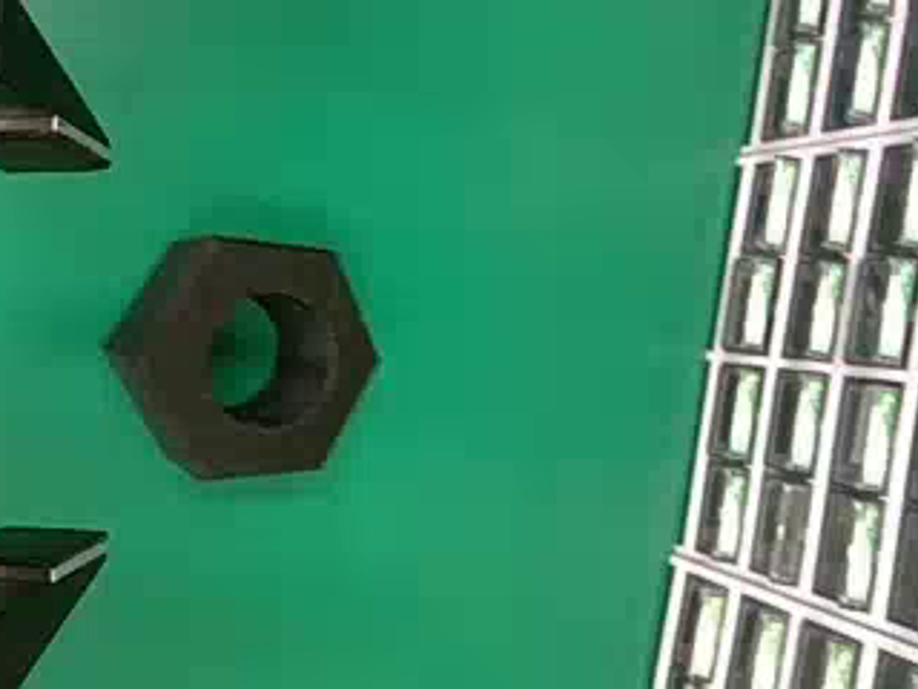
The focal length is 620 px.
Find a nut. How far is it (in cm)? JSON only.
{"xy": [170, 357], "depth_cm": 20.5}
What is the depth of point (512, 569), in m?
0.39
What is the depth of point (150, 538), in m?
0.26
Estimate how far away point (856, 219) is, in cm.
43.0
